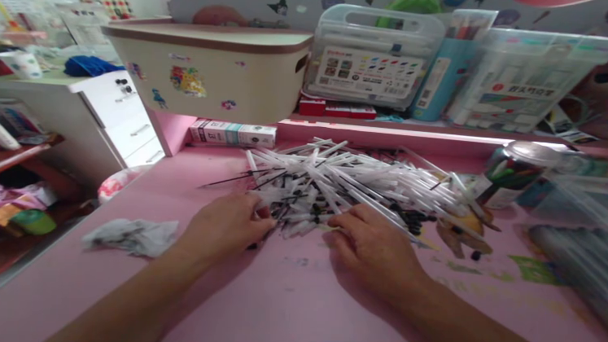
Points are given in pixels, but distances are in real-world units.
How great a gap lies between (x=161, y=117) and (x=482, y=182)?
21.89 inches

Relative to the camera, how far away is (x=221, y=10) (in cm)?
35.0

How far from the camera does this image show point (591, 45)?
245 millimetres

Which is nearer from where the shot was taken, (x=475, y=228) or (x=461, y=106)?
(x=461, y=106)

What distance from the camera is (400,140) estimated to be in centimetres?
53.7

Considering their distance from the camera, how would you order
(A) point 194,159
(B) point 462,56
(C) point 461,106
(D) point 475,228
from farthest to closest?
(A) point 194,159 → (D) point 475,228 → (C) point 461,106 → (B) point 462,56

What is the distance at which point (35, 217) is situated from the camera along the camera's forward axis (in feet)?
3.068

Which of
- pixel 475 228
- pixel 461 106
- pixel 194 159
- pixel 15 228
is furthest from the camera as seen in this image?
pixel 15 228

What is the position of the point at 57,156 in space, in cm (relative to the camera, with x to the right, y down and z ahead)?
(-98.8, -8.1, 99.0)

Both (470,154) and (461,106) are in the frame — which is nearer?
(461,106)

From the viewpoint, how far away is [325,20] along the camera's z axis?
297mm

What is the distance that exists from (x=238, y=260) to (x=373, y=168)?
0.271m

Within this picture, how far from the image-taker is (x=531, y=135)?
1.173 feet

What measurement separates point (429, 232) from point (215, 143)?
1.466 ft

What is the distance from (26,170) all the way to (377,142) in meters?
1.281

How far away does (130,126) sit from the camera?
0.961m

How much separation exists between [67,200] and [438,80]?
141.3cm

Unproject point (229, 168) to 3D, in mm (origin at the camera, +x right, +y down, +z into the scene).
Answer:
(-138, -9, 469)

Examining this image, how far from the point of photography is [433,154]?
0.527m

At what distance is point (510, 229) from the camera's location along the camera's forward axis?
15.71 inches

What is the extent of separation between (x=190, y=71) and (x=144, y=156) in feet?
3.342

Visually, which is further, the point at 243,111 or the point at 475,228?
the point at 475,228

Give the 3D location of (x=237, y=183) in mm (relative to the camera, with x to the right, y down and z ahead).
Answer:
(-115, 25, 441)
